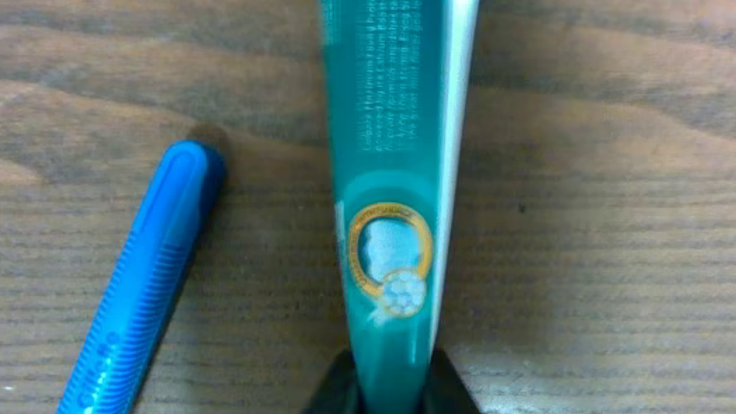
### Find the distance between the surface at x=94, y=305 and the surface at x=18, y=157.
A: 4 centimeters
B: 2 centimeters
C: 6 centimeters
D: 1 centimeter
A

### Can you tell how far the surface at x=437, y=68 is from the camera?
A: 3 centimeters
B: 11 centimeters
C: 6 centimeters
C

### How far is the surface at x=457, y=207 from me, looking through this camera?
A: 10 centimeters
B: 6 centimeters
A

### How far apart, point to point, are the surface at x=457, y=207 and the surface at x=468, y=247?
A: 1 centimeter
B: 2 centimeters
A

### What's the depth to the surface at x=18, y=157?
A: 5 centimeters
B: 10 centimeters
B

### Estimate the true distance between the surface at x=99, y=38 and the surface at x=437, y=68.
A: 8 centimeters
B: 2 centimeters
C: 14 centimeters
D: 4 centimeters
A

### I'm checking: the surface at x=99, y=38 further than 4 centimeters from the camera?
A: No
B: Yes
B

